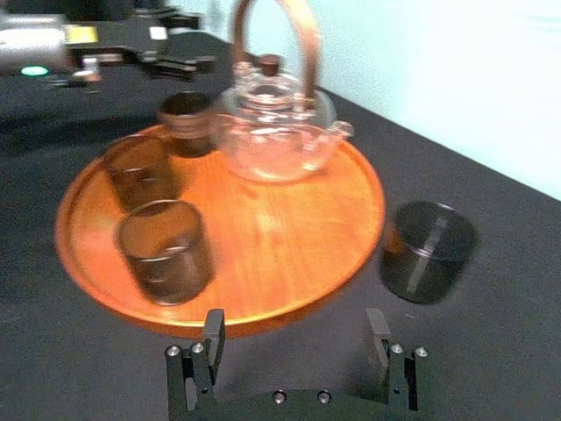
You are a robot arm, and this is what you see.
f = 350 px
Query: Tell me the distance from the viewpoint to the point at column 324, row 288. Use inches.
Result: about 10.7 in
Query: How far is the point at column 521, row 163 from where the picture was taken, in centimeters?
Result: about 40.8 cm
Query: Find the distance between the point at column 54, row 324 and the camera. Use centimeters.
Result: about 27.2 cm
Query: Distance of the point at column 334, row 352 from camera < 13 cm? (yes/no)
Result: no
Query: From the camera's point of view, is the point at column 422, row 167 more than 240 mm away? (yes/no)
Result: yes
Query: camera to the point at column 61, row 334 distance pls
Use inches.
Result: about 10.4 in
